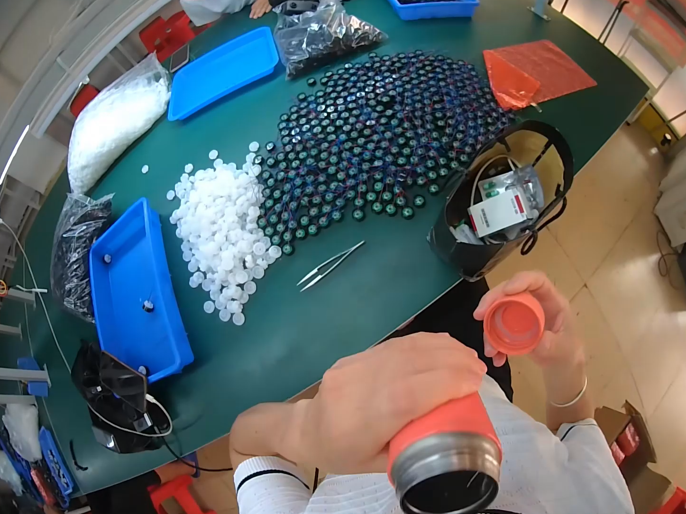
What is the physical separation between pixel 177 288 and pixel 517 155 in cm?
63.0

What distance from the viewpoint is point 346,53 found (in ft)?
1.809

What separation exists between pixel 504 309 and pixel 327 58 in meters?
0.628

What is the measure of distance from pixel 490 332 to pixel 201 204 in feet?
1.683

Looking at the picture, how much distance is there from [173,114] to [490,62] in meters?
0.779

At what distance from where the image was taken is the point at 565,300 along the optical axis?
0.658ft

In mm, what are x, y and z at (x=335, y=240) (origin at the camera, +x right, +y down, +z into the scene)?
(-12, -26, 468)

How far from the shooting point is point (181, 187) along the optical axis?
0.550m

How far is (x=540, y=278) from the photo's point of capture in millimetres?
197

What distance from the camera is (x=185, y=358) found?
42.6cm

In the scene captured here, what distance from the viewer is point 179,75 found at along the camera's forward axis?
2.195 ft

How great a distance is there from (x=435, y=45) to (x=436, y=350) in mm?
688

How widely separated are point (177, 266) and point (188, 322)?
0.113 meters

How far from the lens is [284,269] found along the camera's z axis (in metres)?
0.470

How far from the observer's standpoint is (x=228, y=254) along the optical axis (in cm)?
46.2

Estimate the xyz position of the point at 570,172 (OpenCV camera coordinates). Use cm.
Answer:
(28.3, -10.7, 27.0)

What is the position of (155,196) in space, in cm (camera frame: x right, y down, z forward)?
(-44.6, -14.1, 57.4)

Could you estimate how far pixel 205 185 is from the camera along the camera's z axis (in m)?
0.518
